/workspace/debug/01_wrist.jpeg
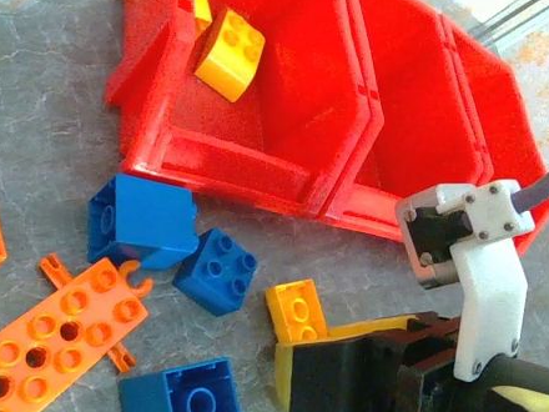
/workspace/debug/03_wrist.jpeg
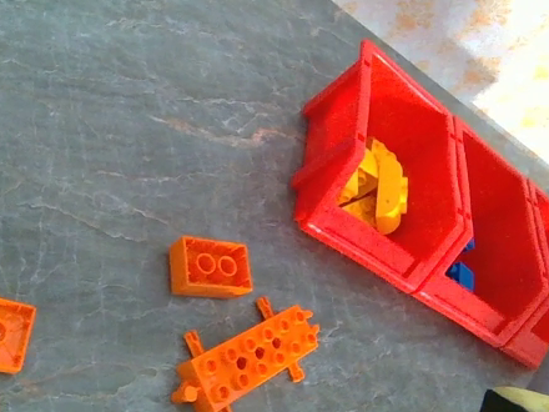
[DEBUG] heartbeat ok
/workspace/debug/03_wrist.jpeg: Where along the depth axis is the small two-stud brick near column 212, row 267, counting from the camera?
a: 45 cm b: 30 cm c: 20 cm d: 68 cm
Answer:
b
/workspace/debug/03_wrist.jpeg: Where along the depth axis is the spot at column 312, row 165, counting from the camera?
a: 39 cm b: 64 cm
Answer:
a
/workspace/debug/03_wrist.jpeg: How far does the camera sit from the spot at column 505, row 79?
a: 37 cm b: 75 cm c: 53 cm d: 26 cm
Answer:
b
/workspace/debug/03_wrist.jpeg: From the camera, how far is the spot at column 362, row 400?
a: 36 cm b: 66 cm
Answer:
a
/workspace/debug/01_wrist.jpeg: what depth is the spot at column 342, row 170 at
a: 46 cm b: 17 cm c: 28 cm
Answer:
c
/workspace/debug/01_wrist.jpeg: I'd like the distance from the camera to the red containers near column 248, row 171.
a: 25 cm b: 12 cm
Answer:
a
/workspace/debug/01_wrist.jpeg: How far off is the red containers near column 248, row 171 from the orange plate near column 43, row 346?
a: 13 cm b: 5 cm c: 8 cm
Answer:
a
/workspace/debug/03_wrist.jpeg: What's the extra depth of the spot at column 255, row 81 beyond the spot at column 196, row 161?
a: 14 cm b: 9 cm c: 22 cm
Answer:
b
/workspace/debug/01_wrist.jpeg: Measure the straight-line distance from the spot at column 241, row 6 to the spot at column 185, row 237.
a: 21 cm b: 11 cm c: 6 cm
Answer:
a
